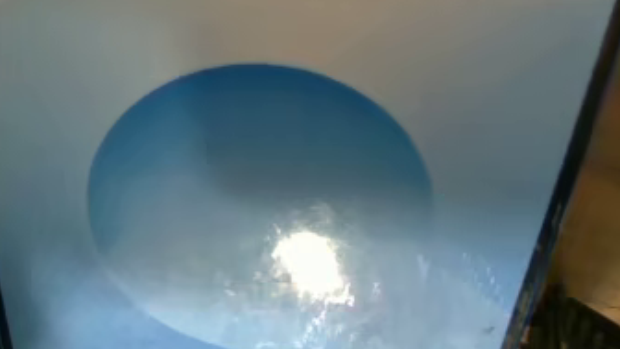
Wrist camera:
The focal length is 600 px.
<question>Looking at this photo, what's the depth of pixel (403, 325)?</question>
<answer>Roughly 87 mm</answer>
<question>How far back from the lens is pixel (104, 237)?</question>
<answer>Roughly 79 mm</answer>
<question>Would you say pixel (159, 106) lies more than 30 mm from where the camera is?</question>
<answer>Yes</answer>
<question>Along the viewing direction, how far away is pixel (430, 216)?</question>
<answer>Roughly 78 mm</answer>
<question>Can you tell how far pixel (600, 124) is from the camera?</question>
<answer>Roughly 81 mm</answer>
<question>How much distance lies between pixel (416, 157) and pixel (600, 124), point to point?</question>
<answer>Roughly 27 mm</answer>
